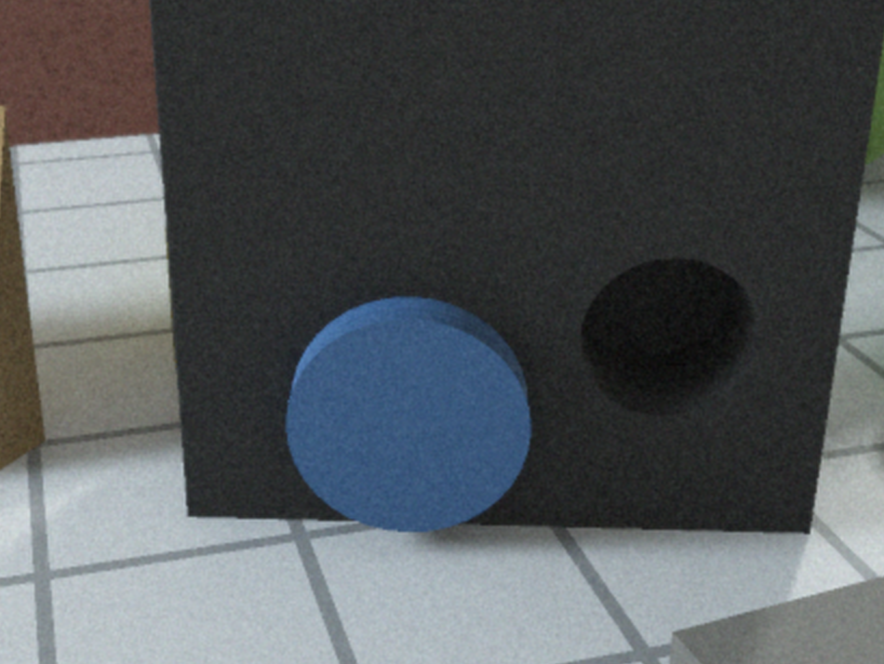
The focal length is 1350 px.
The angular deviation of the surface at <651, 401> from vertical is 86°.
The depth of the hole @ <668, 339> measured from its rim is 3 cm.
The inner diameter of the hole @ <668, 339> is 4 cm.
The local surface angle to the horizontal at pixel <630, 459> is 90°.
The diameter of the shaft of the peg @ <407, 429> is 5 cm.
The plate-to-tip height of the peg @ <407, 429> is 1 cm.
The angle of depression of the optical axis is 26°.
